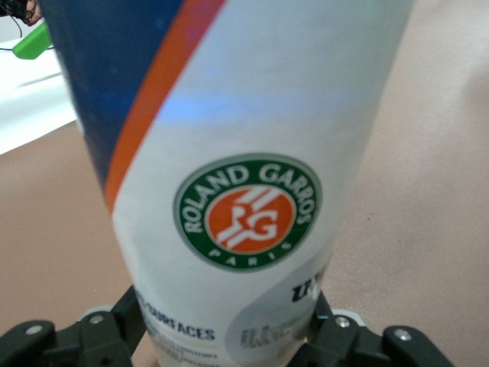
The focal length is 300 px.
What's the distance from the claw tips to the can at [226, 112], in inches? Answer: The gap is 5.3 in.
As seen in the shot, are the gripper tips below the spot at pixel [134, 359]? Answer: No.
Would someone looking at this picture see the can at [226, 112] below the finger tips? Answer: No.
